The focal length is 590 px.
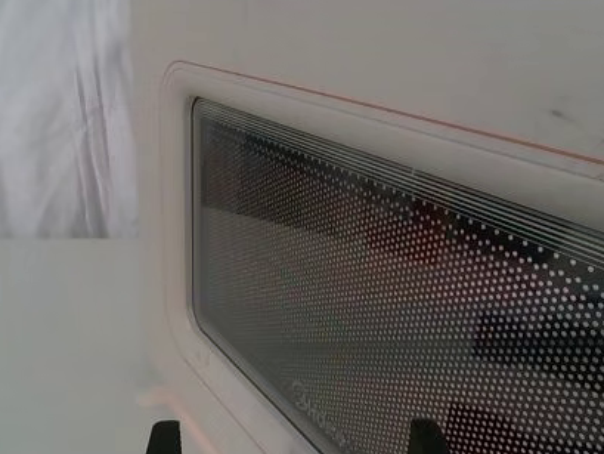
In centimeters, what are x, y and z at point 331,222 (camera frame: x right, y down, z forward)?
(1.0, -0.1, 21.3)

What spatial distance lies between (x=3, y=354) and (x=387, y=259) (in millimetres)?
336

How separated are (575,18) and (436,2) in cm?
3.7

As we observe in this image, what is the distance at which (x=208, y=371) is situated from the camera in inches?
12.27

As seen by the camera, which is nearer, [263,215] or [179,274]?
[263,215]

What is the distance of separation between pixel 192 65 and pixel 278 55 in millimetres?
65

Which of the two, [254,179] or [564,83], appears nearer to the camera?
[564,83]

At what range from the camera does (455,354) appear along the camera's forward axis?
183 millimetres

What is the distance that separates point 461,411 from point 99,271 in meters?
0.420

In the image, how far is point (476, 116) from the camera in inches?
5.94

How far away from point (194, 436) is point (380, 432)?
167 millimetres

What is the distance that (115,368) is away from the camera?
0.399m

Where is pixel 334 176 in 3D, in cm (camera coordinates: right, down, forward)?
(1.1, -1.7, 20.5)

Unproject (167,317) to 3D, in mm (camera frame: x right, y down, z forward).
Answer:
(-80, 54, 342)

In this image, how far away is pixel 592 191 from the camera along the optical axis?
132 mm

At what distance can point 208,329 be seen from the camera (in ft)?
1.011

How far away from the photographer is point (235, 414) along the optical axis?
294 millimetres

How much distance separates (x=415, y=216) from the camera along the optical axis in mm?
184

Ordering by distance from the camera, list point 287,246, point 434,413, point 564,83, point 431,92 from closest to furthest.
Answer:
point 564,83 < point 431,92 < point 434,413 < point 287,246

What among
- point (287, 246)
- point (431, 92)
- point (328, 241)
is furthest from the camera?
point (287, 246)

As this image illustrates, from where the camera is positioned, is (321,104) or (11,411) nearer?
(321,104)

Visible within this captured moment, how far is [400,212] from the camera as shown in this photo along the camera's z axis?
0.187m

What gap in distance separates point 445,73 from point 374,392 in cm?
11.4
